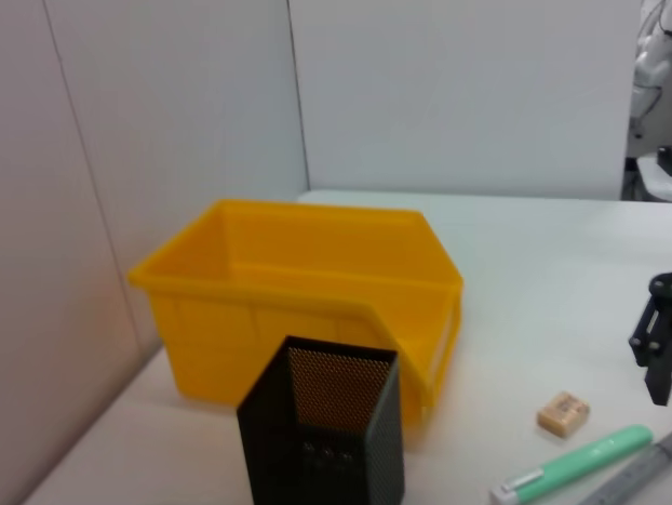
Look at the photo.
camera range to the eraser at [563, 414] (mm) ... 459
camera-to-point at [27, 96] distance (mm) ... 439
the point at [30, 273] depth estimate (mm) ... 455
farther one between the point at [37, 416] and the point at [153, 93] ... point at [153, 93]
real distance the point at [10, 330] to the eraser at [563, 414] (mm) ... 379
